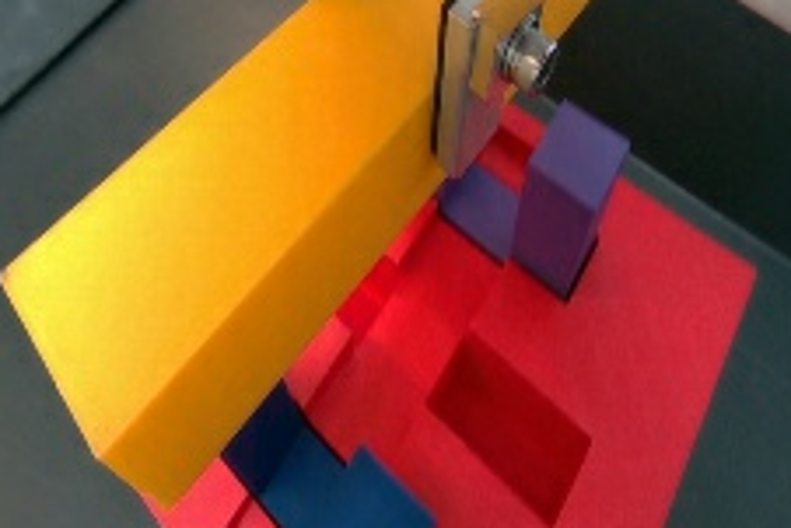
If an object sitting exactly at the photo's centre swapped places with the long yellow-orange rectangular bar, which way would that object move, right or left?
left
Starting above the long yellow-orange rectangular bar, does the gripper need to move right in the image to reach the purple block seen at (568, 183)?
yes
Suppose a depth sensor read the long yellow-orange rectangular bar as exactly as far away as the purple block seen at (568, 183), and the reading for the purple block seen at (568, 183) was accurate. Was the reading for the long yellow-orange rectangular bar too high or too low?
too high
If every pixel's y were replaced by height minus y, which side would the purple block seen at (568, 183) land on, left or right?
right
